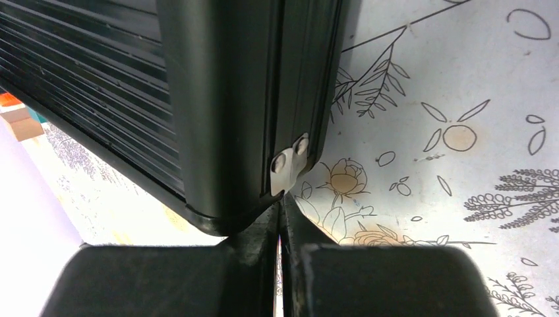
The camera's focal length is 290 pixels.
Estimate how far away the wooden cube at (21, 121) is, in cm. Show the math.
Physical size ≈ 4.1 cm
Endpoints: (14, 110), (31, 137)
Apparent size = sqrt((31 - 14)^2 + (137 - 110)^2) = 32 px
Depth = focal length * physical size / apparent size = 290 * 4.1 / 32 = 37.2 cm
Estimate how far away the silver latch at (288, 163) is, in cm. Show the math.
Physical size ≈ 2.3 cm
Endpoints: (271, 194), (306, 133)
Apparent size = sqrt((306 - 271)^2 + (194 - 133)^2) = 70 px
Depth = focal length * physical size / apparent size = 290 * 2.3 / 70 = 9.5 cm
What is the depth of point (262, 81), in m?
0.063
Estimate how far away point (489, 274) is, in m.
0.104
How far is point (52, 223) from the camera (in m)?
0.630
